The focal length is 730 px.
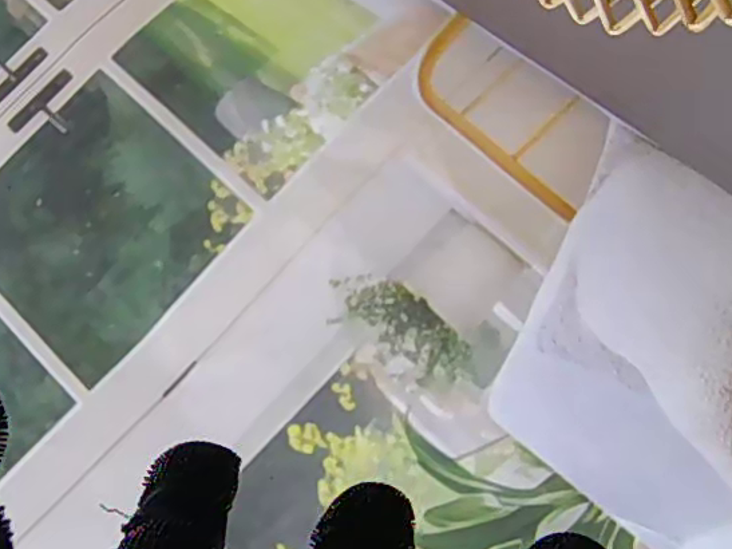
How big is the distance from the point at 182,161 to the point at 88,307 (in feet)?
0.477

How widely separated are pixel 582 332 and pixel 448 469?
0.131 metres

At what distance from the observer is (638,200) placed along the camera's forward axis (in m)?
0.537

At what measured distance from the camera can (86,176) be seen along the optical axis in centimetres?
61.3

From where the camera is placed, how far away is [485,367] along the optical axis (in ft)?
1.737

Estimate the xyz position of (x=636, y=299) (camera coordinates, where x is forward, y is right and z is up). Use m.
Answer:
(0.522, 0.176, -0.018)

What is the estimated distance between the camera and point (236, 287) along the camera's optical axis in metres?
0.570

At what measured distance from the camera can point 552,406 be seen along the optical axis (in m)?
0.515

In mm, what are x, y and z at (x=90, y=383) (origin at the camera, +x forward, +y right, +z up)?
(572, -227, -90)

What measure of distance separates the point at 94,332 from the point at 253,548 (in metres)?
0.216

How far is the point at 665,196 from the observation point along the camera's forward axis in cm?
53.5

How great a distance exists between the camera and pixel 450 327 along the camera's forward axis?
1.767 ft

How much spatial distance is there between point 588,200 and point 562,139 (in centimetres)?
4.9

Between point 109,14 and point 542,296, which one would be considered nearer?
point 542,296

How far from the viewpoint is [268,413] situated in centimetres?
55.2

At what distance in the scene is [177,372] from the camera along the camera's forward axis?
0.564m

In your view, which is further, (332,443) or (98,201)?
(98,201)

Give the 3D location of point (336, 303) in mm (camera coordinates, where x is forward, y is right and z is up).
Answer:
(556, -24, -22)

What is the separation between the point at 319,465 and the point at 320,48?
1.087 feet

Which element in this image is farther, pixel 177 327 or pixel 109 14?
pixel 109 14

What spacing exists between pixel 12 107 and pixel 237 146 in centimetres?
23.1
